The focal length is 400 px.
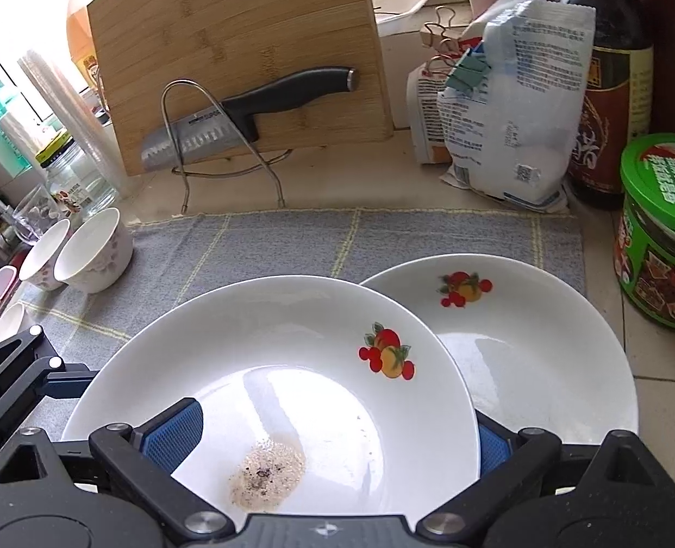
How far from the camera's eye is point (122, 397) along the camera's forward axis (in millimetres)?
155

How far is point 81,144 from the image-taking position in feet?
1.603

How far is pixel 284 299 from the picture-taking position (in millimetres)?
166

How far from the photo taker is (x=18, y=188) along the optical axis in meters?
0.809

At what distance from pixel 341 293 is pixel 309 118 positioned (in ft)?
0.711

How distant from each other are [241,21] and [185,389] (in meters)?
0.306

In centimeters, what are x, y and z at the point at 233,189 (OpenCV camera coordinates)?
(-11.4, -9.5, 43.6)

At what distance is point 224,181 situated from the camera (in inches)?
18.04

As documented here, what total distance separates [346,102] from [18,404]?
0.296m

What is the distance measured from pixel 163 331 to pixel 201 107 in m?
0.272

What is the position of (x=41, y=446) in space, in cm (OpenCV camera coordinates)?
(-6.8, 3.8, 6.8)

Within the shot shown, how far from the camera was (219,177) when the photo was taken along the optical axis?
0.467m

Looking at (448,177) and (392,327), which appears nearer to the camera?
(392,327)

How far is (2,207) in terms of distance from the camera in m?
0.669

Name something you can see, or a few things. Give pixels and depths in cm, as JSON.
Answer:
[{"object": "soiled plate", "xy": [280, 367], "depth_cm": 16.6}, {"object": "grey mat", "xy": [285, 243], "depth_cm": 34.3}, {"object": "stacked plate", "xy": [547, 351], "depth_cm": 19.5}]

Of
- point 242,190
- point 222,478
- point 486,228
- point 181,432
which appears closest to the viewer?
point 181,432

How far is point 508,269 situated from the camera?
0.674 feet

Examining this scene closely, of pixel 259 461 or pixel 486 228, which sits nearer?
pixel 259 461
